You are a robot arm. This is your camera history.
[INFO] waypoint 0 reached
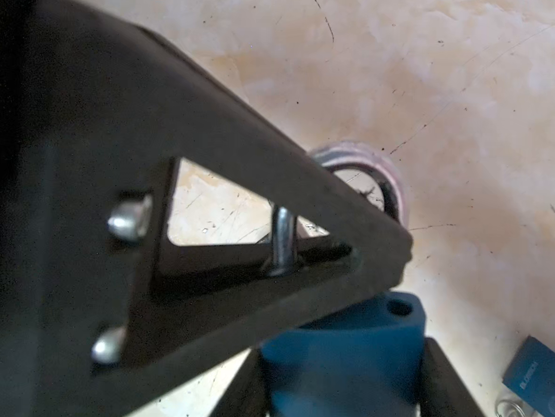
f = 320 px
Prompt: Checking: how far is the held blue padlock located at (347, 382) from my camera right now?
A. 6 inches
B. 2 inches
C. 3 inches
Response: C

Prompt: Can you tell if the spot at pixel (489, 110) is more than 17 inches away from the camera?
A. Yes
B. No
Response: B

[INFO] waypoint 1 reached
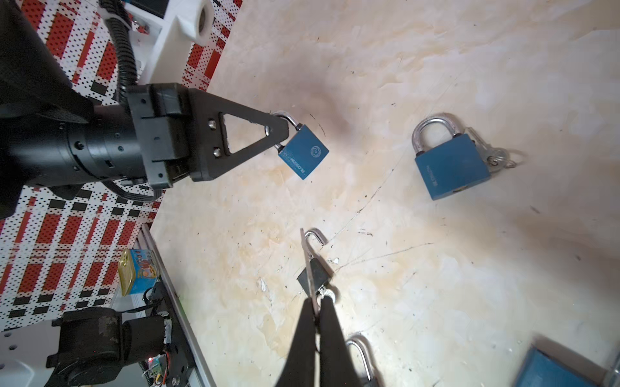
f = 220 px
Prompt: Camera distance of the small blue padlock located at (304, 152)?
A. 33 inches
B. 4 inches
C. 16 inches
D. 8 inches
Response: D

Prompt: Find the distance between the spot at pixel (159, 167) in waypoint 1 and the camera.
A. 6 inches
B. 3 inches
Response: A

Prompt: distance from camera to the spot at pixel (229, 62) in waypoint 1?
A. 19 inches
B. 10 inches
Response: A

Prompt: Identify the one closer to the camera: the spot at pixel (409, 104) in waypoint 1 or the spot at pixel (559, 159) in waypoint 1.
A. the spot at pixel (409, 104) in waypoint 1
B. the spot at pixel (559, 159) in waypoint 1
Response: B

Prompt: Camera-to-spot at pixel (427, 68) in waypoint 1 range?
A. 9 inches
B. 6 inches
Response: A

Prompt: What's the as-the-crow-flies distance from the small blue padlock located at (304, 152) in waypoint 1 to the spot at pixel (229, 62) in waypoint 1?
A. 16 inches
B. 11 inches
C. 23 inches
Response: A

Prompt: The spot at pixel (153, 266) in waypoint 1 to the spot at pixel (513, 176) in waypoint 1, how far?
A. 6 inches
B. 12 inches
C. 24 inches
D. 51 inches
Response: C

